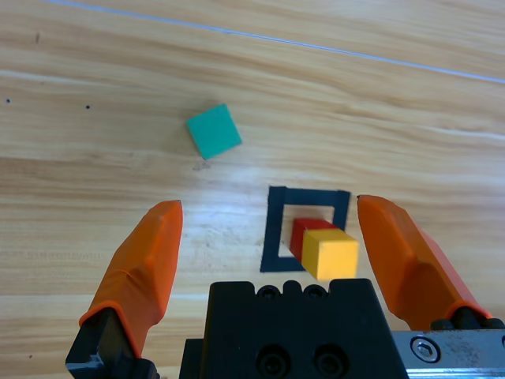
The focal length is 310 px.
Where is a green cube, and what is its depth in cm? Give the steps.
Position in the image: (213, 129)
Edges: (194, 141), (233, 122)
Size in pixels = √((233 - 194)² + (141 - 122)²) = 43 px
True size ≈ 4.0 cm
Depth = focal length · true size / size in pixels = 310 · 4.0 / 43 = 28.8 cm
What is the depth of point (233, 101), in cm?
32.4
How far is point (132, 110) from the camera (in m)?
0.30
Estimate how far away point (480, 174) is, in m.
0.41
